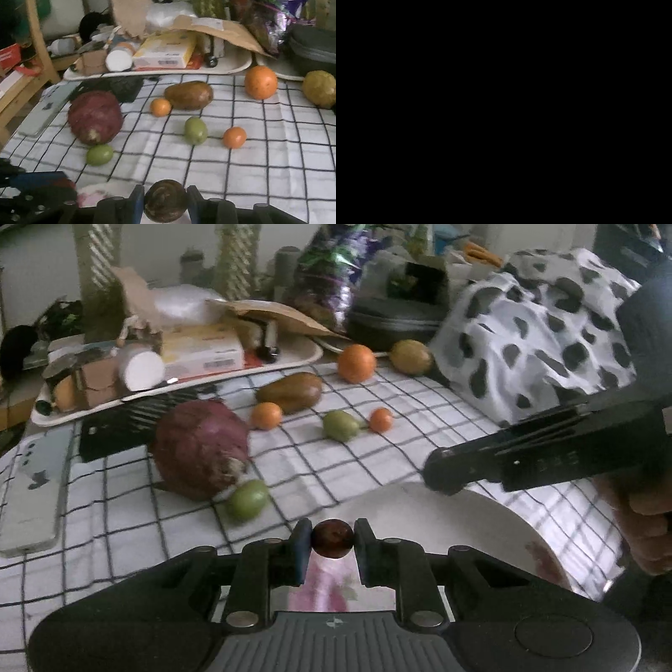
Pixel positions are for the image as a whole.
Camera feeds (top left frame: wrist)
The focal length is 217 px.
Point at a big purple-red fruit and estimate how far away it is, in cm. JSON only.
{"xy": [95, 118], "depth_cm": 26.3}
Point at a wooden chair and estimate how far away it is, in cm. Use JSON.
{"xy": [33, 33], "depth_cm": 67.7}
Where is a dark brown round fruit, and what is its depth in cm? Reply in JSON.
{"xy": [166, 204], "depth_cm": 12.0}
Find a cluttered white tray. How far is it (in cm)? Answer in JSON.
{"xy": [237, 64], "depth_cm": 37.0}
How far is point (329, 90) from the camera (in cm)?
24.2
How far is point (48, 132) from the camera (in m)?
0.354
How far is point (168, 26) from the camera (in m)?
0.437
